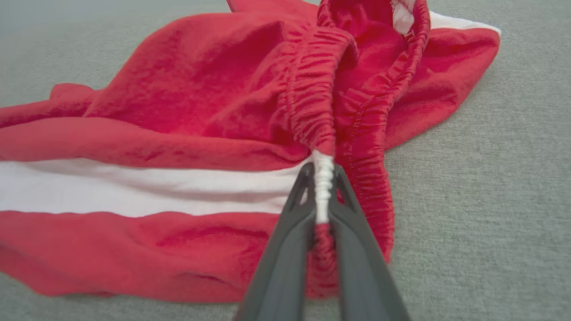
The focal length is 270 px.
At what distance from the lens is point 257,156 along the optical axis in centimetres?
13.1

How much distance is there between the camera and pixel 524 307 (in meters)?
0.09

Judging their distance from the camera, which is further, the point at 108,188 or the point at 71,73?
the point at 71,73

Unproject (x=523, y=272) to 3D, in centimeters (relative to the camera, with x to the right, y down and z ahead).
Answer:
(9.3, 4.4, 9.7)

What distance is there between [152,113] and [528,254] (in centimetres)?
19.8

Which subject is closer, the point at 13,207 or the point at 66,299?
the point at 66,299

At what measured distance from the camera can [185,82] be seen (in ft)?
0.51

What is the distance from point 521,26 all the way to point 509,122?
12.9cm

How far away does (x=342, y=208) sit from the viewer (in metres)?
0.08

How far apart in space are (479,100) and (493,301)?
113mm

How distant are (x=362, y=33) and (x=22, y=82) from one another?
1.060ft

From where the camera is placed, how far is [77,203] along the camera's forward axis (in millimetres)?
152

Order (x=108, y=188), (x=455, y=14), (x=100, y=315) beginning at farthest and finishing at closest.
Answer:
1. (x=455, y=14)
2. (x=108, y=188)
3. (x=100, y=315)

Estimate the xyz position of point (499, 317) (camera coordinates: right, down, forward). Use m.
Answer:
(0.078, 0.058, 0.092)

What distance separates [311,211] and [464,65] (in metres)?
0.14

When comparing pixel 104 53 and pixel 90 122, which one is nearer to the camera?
pixel 90 122

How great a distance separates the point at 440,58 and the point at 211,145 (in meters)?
0.14

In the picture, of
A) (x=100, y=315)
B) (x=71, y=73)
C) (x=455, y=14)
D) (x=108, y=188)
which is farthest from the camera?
(x=71, y=73)

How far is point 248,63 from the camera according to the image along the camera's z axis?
0.14 meters

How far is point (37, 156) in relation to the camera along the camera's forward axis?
16.3cm

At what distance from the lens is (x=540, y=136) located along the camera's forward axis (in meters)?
0.13

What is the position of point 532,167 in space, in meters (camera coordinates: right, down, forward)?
(0.121, 0.004, 0.121)

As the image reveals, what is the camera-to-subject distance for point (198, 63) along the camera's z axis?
0.15 m
